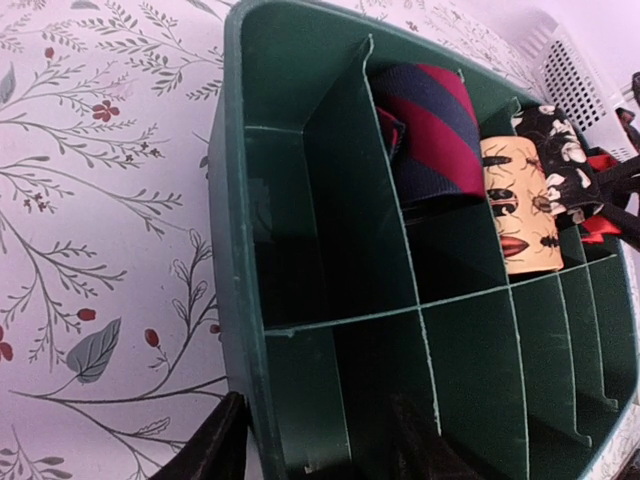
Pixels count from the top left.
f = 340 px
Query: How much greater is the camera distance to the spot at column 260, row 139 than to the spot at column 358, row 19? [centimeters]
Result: 5.4
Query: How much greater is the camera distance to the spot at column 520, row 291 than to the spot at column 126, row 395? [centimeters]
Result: 6.8
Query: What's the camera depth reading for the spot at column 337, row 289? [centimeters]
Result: 15.6
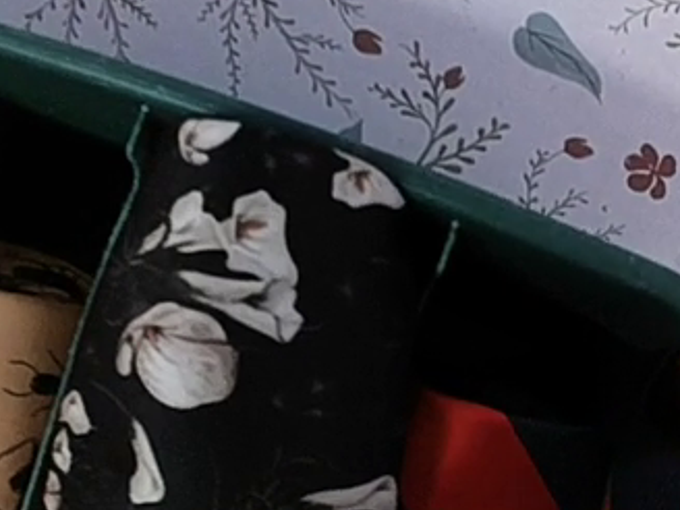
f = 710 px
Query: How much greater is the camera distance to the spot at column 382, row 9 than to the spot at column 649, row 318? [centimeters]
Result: 8.9
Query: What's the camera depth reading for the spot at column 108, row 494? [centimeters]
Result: 10.2
